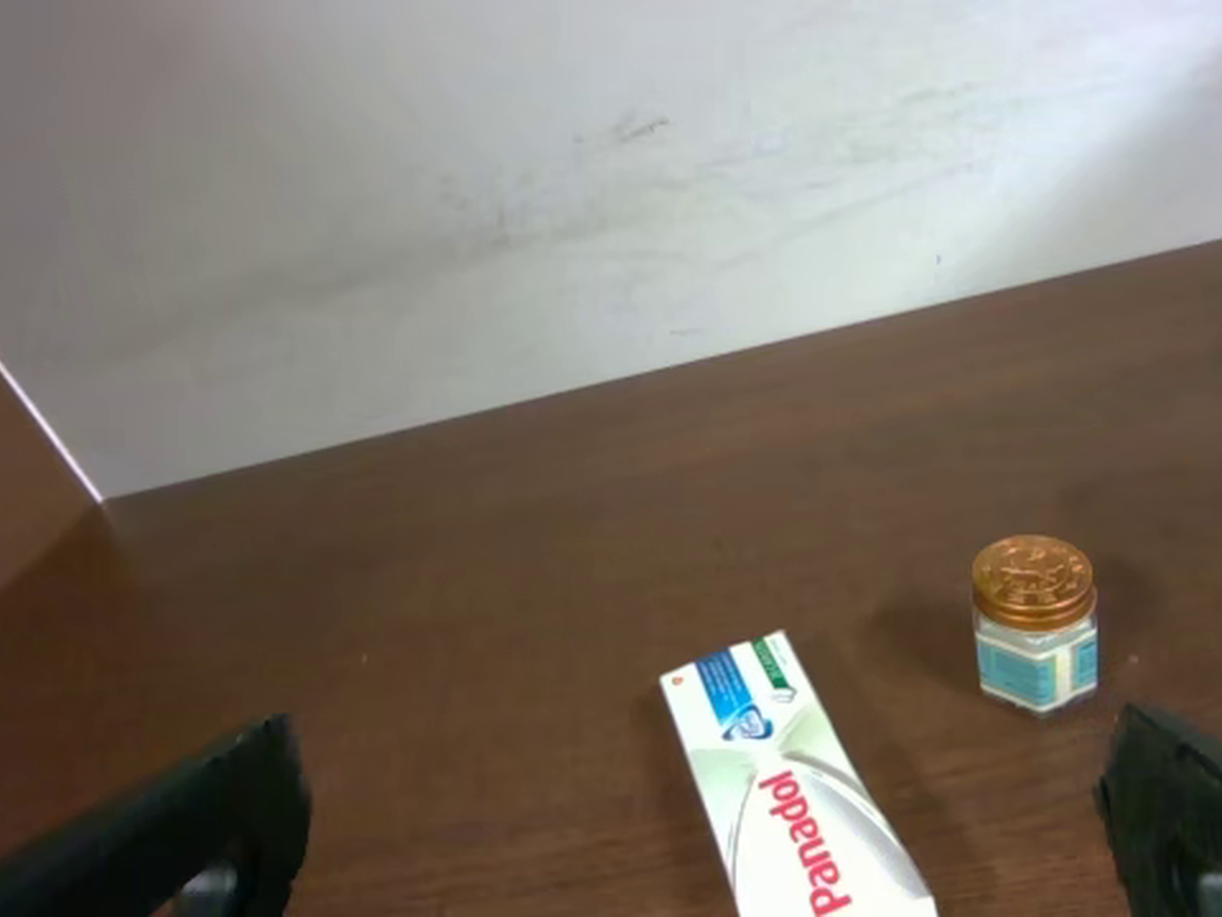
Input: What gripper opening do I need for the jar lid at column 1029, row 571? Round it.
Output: The jar lid at column 1029, row 571: about 4 centimetres.
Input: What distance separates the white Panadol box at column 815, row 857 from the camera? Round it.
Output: It's about 23 centimetres away.
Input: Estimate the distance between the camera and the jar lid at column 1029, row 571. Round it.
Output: Looks like 28 centimetres.
